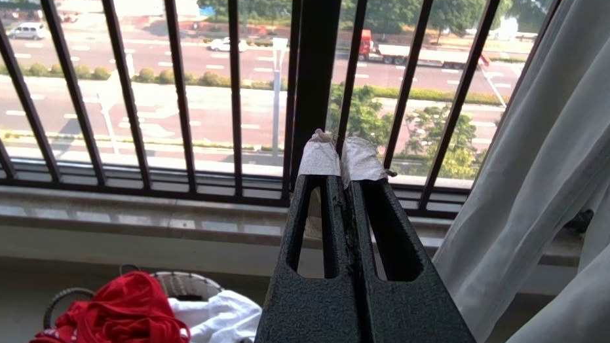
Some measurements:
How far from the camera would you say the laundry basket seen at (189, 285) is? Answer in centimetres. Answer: 99.0
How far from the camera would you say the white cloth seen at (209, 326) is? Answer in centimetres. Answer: 88.2
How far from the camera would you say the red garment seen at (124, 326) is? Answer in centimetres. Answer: 85.5
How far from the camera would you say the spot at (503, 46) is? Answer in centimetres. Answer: 90.7
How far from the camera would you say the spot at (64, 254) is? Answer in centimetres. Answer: 128.1
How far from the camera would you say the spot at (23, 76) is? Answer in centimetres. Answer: 100.6
